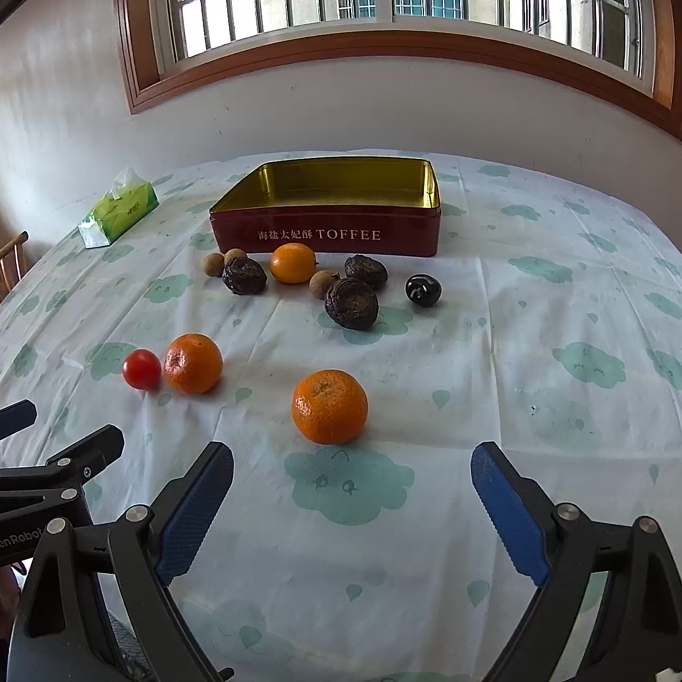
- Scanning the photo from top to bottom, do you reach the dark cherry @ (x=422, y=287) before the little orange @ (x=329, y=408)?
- Yes
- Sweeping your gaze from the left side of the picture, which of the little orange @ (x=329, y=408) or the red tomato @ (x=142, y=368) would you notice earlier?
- The red tomato
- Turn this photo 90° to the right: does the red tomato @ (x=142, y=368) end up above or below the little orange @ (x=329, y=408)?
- Above
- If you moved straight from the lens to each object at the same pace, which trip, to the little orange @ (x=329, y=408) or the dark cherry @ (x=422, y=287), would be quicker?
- The little orange
